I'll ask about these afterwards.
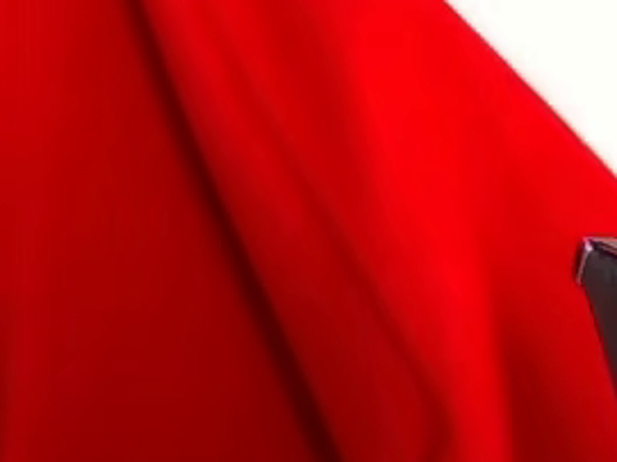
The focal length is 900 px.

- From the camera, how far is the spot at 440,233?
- 0.13 meters
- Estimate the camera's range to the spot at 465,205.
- 0.14 meters
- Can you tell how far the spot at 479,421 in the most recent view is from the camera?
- 0.12 meters
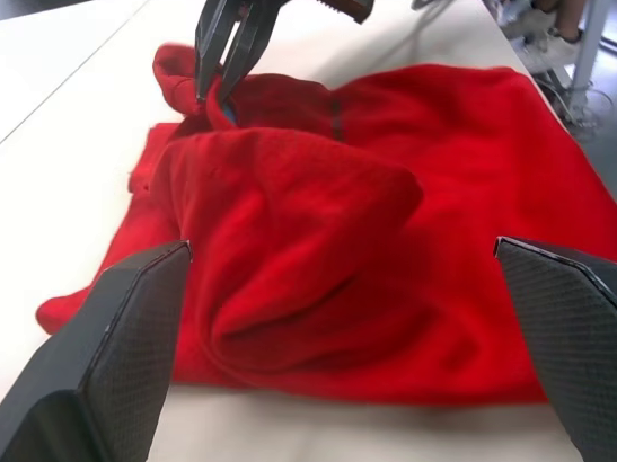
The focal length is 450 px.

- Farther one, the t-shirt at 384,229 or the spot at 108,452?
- the t-shirt at 384,229
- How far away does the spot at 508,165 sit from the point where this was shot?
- 0.21 meters
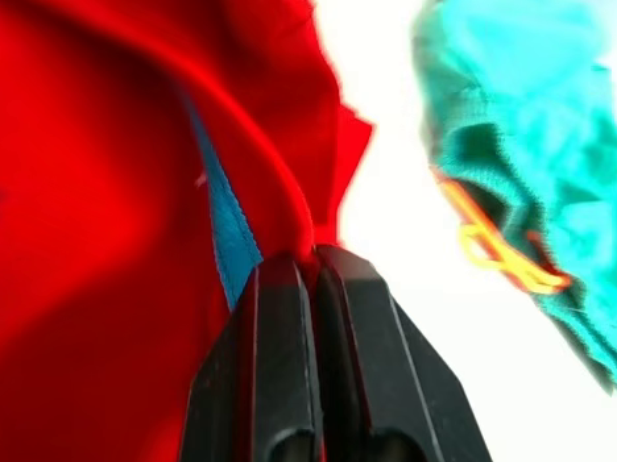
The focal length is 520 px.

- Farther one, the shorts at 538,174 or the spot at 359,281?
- the shorts at 538,174
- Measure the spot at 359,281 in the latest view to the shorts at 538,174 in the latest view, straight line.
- 0.23 meters
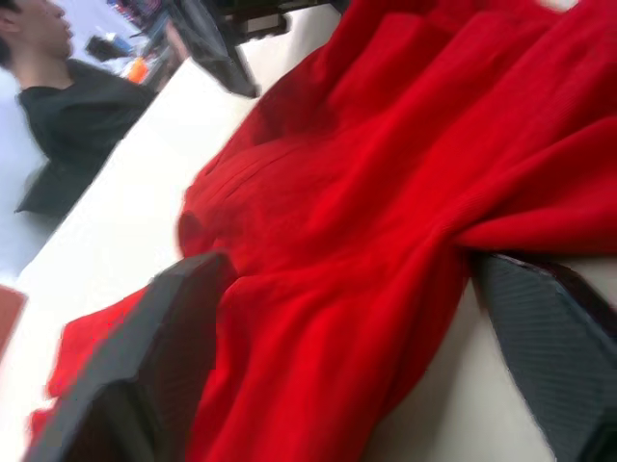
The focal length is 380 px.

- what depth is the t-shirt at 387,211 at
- 0.11 meters
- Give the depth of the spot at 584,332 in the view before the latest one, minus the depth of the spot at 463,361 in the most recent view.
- 0.20 meters
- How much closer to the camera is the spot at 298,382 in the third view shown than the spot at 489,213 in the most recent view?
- 0.02 meters
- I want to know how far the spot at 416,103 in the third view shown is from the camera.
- 0.28 meters
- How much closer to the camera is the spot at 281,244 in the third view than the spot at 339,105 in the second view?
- 0.17 meters
